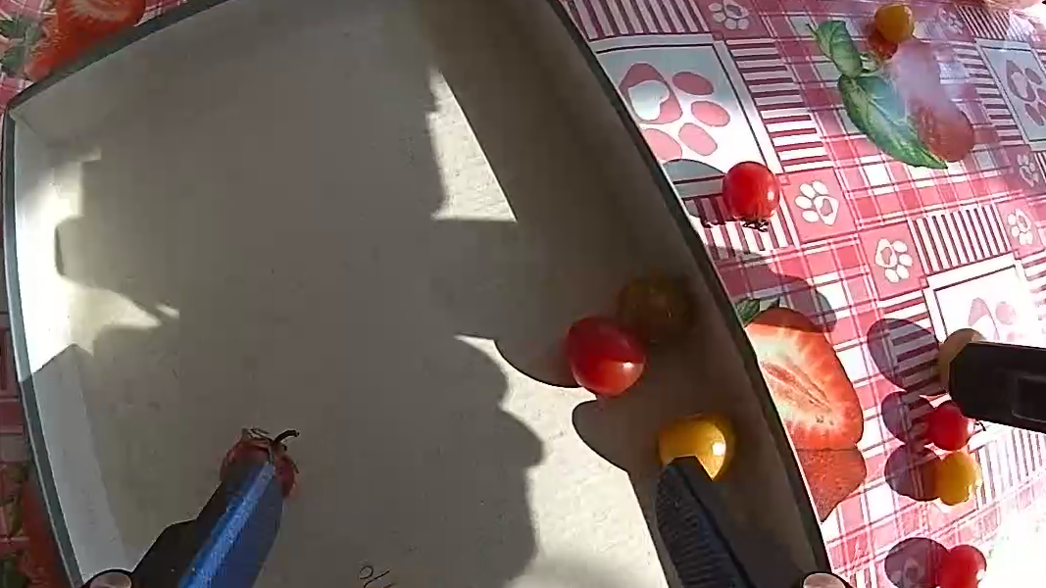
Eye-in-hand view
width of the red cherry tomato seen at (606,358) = 2.5 cm
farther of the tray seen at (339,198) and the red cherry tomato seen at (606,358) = The tray
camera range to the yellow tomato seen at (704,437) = 16.3 cm
